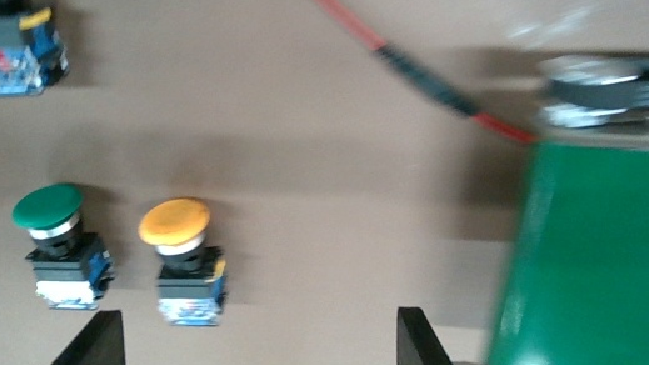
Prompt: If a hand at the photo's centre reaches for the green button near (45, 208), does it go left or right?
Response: Left.

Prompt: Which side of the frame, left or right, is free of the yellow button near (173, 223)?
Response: Right.

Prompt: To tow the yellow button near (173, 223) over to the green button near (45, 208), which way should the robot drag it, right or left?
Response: Left.

